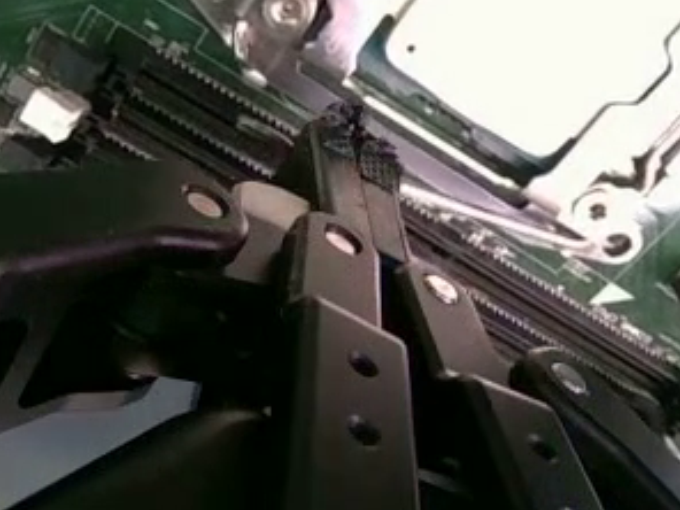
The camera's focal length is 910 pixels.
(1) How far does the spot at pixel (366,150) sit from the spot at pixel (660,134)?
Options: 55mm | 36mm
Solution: 55mm
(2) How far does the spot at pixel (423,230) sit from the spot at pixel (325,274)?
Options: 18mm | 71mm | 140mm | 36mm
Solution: 71mm
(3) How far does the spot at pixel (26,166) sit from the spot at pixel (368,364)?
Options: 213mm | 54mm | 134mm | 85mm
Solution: 85mm
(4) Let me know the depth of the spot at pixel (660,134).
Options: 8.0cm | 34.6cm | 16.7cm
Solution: 16.7cm
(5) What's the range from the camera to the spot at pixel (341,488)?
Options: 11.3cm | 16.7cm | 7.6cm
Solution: 7.6cm
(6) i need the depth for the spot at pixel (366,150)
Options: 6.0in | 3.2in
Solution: 6.0in
